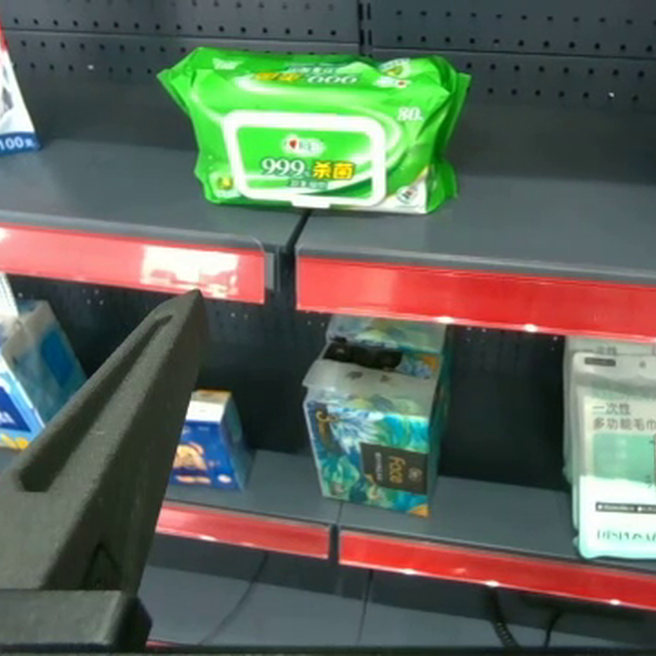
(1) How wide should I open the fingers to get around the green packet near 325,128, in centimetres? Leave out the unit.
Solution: 11
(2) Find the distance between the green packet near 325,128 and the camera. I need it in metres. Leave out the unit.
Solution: 0.41
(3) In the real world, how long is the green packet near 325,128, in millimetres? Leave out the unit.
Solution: 185
